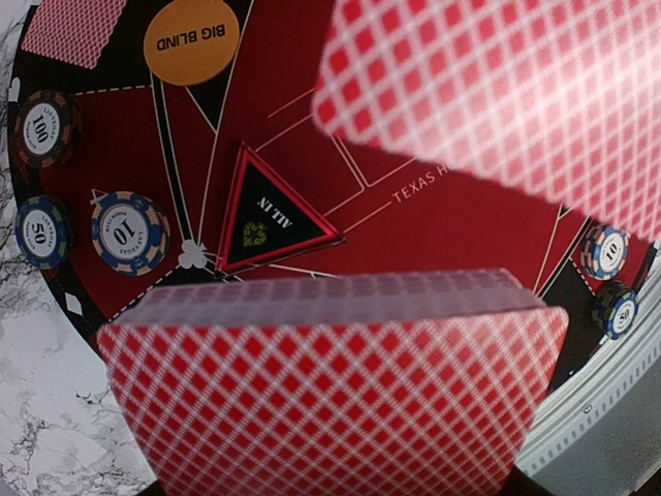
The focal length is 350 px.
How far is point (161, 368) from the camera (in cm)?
3.9
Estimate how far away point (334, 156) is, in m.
0.165
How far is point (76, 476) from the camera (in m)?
0.210
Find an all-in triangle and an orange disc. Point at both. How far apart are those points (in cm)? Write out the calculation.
All-in triangle: pixel (272, 224), depth ≈ 16.6 cm
Orange disc: pixel (191, 38), depth ≈ 13.6 cm
Offset across the image ≈ 9.7 cm
Depth offset = 16.6 - 13.6 = 3.0 cm
Total distance = √(offset across the image² + depth offset²) = √(9.7² + 3.0²) = 10.2 cm
